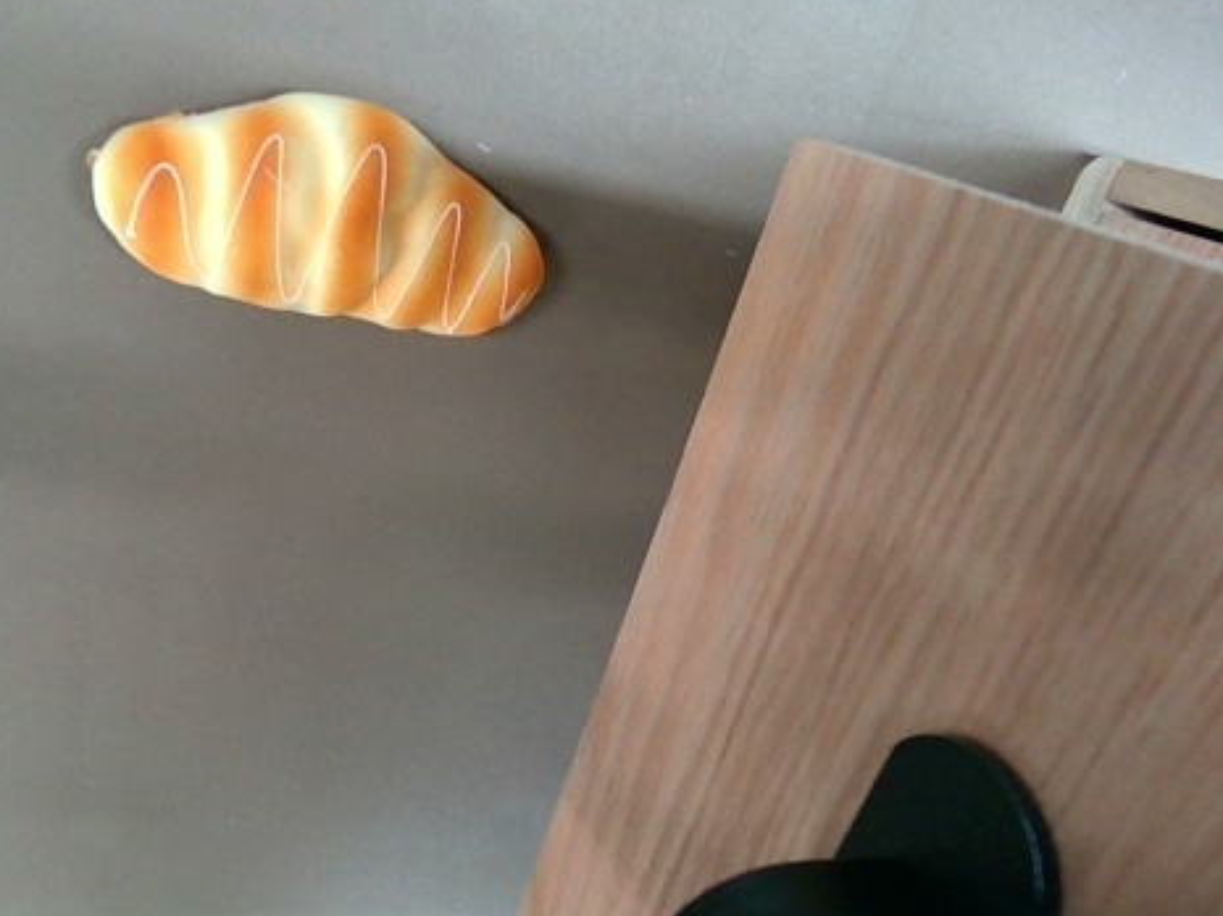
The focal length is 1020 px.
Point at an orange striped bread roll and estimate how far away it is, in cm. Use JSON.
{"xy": [314, 203], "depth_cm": 28.0}
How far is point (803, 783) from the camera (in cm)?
16.2
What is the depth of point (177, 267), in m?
0.287
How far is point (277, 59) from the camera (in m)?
0.291
